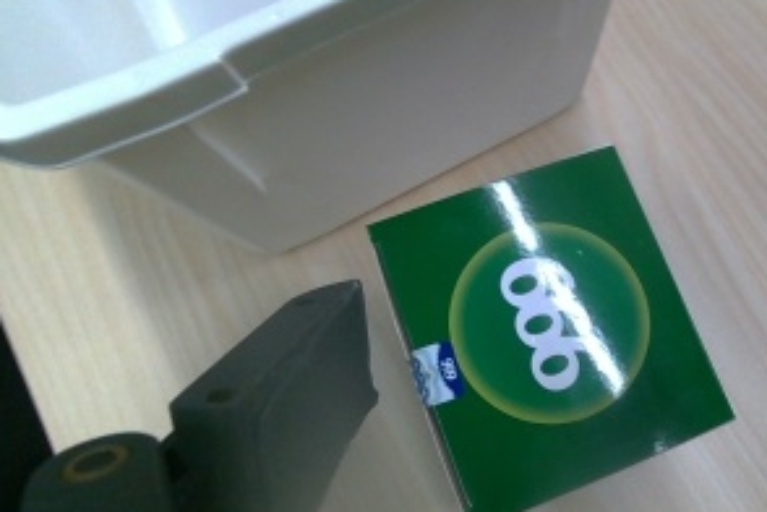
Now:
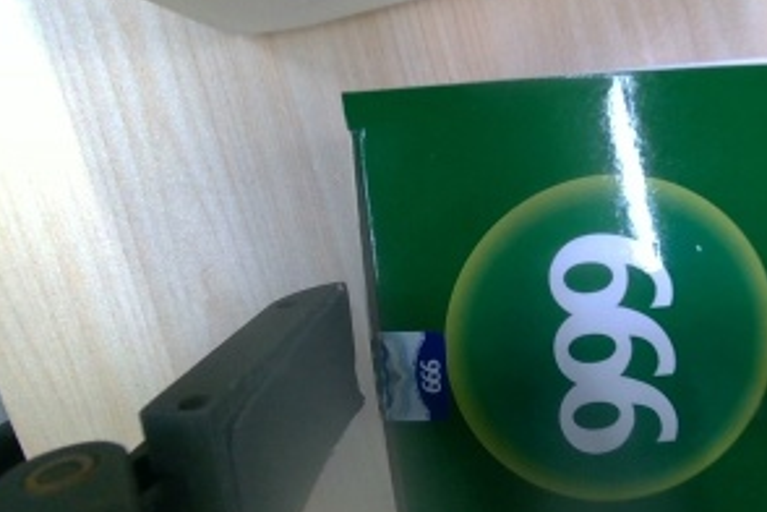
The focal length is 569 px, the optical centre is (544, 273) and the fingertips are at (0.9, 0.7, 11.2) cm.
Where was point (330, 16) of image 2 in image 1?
[334, 225]
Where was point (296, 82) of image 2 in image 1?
[315, 274]
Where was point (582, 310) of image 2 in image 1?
[526, 303]
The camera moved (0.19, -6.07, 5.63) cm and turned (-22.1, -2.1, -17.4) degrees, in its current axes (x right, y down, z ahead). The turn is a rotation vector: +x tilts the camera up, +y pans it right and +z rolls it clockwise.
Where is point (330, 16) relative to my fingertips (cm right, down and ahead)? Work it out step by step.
Same point in image 1: (334, 225)
Lens distortion: small
With the camera's turn undone = (334, 225) rotated by (22.1, 2.1, 17.4) degrees = (393, -80)
Disparity in y = -80 − 16 = -96 px
Pixels from centre = -80 − 273 = -353 px
Depth = (focal length × move down − pixels from centre × move ahead) / disparity = (569 × (-6.07) − (-353) × 5.63) / (-96) = (-3453.83 − (-1987.39)) / (-96) = -1466.44 / (-96) = 15.3 cm
Right of the camera = (x − centre x) × depth / focal length = (330 − 544) × 15.3 / 569 = -5.8 cm
Down from the camera = (y − centre y) × depth / focal length = (16 − 273) × 15.3 / 569 = -6.9 cm
Offset = (right, down, depth) − fingertips = (-5.8, -6.9, 15.3) − (0.9, 0.7, 11.2) = (-6.7, -7.6, 4.1) cm
Between the fingers? no
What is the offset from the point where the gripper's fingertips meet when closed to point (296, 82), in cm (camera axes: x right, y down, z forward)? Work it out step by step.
Same point in image 1: (315, 274)
Lens distortion: small
With the camera's turn undone = (315, 274) rotated by (22.1, 2.1, 17.4) degrees = (363, -27)
Disparity in y = -27 − 82 = -109 px
Pixels from centre = -27 − 273 = -300 px
Depth = (focal length × move down − pixels from centre × move ahead) / disparity = (569 × (-6.07) − (-300) × 5.63) / (-109) = (-3453.83 − (-1689)) / (-109) = -1764.83 / (-109) = 16.2 cm
Right of the camera = (x − centre x) × depth / focal length = (296 − 544) × 16.2 / 569 = -7.1 cm
Down from the camera = (y − centre y) × depth / focal length = (82 − 273) × 16.2 / 569 = -5.4 cm
Offset = (right, down, depth) − fingertips = (-7.1, -5.4, 16.2) − (0.9, 0.7, 11.2) = (-8.0, -6.1, 5.0) cm
Between the fingers? no
